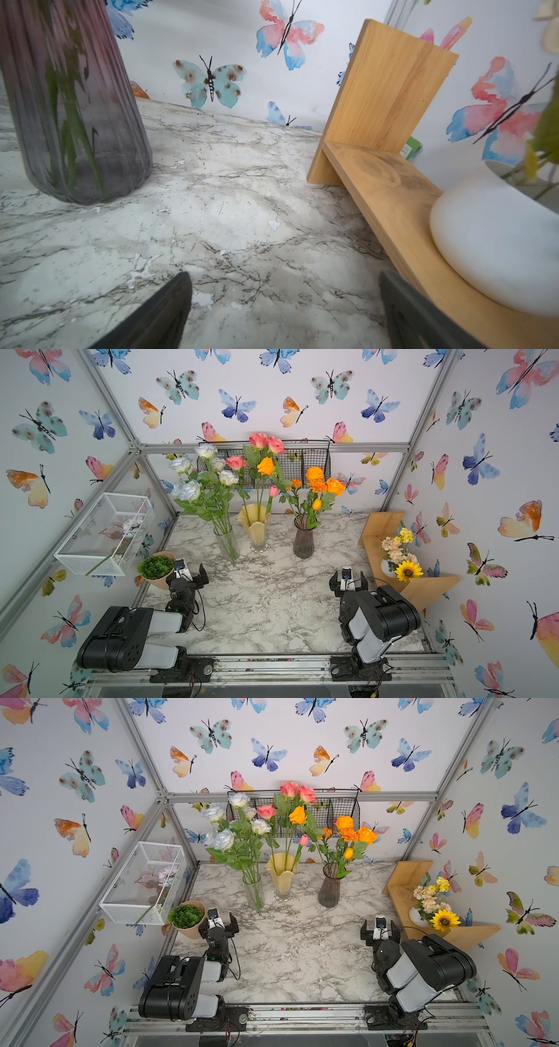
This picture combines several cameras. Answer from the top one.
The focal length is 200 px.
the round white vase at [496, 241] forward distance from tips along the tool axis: 3.9 cm
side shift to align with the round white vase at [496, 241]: 14.7 cm right
